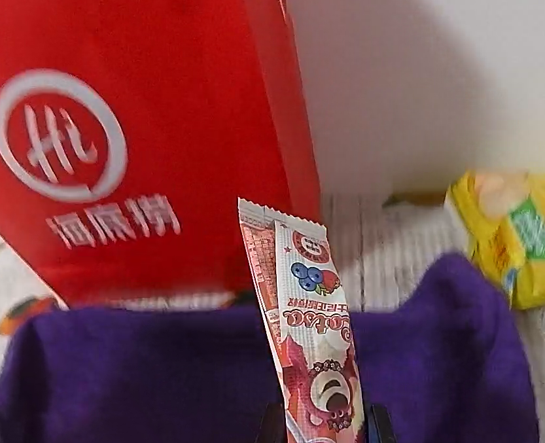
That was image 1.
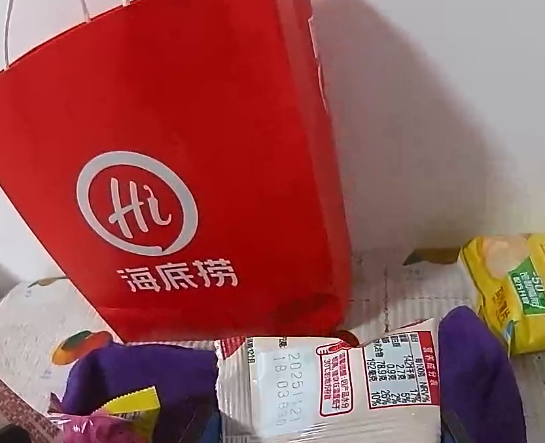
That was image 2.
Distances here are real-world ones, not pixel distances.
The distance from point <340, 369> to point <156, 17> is 17 cm.
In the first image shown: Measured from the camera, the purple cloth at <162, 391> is 23 cm away.
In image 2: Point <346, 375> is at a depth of 10 cm.
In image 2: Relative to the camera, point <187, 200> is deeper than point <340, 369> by 13 cm.
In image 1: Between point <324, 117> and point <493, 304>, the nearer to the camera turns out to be point <493, 304>.
